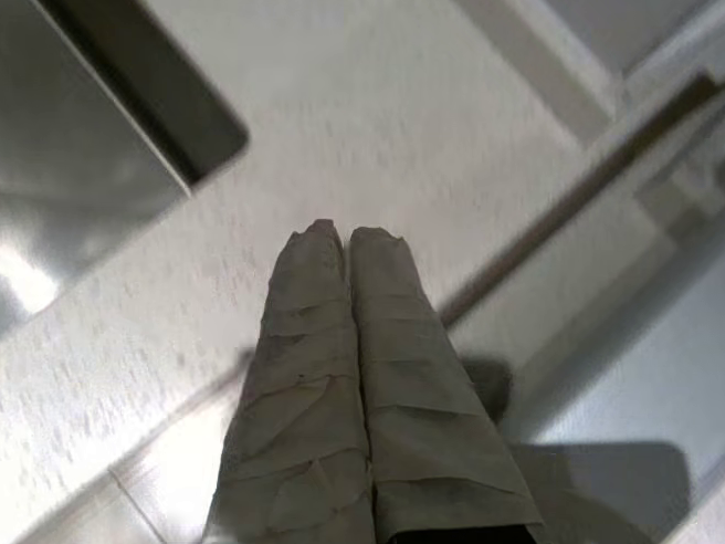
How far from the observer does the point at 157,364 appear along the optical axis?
41.8 centimetres

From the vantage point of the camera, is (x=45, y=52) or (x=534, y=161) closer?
(x=534, y=161)

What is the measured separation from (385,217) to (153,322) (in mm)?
161

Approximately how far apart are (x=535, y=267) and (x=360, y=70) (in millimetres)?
173

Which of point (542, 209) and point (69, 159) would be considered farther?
point (69, 159)

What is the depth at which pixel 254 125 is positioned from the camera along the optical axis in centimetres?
47.0

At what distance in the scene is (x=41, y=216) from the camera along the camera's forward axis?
67.5cm

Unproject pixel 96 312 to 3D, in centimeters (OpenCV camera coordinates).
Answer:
(-16.1, 2.4, 41.9)

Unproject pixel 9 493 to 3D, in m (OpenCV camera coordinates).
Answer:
(-0.200, 0.125, 0.381)

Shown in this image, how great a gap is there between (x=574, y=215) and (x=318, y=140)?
0.172 meters

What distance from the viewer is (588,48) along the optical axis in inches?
17.58

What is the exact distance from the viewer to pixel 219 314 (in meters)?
0.433

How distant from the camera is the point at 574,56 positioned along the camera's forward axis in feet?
1.515

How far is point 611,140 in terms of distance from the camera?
478 millimetres

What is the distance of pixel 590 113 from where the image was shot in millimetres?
475

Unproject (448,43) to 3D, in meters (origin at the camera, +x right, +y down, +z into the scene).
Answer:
(0.056, -0.154, 0.503)

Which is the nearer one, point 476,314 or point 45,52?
point 476,314

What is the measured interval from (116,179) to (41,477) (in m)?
0.373

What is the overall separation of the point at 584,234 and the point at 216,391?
25.4 cm

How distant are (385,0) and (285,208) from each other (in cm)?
16.5

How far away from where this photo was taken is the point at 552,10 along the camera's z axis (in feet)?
1.490
